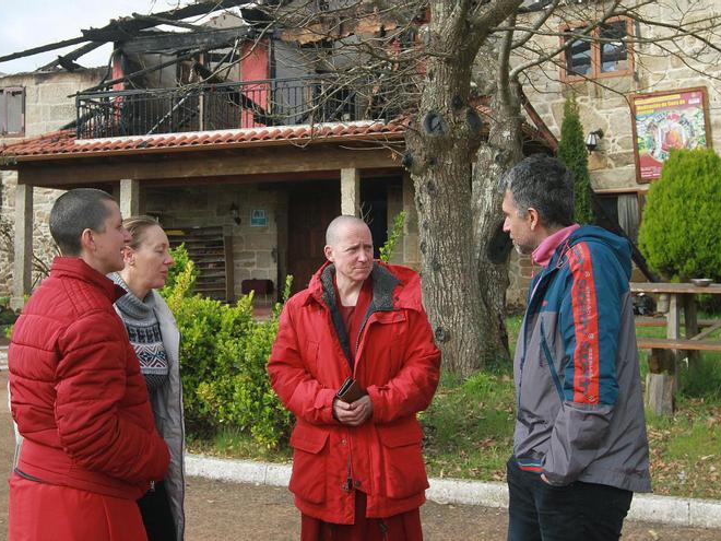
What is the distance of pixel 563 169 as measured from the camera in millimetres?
2415

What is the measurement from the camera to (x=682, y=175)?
11.2 m

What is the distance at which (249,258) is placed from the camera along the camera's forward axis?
15.3 metres

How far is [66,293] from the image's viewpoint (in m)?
2.07

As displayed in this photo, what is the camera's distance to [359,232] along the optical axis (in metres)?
2.97

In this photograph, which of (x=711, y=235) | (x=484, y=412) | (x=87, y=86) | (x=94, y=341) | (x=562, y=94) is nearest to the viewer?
(x=94, y=341)

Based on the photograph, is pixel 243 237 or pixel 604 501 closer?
pixel 604 501

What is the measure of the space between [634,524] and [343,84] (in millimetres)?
4247

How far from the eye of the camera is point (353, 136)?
10.7m

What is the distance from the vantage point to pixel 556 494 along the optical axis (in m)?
2.22

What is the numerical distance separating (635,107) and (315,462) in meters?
11.9

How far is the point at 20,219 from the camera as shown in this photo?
14.0 m

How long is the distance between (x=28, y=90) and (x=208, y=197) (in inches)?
265

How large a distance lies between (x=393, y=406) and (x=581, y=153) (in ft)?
35.2

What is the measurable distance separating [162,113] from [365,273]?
13179 millimetres

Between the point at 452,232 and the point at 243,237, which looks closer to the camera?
the point at 452,232

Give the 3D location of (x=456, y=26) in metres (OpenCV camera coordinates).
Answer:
(0.78, -2.01, 6.12)

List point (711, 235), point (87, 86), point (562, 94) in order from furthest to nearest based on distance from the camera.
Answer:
point (87, 86), point (562, 94), point (711, 235)

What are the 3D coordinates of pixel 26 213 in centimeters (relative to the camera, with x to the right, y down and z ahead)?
(-654, -112, 1403)

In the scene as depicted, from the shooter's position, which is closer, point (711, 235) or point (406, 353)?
point (406, 353)

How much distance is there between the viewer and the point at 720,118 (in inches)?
501

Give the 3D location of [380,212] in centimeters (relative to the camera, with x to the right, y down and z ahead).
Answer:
(39, -115, 1464)

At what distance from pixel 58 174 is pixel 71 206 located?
1241 centimetres
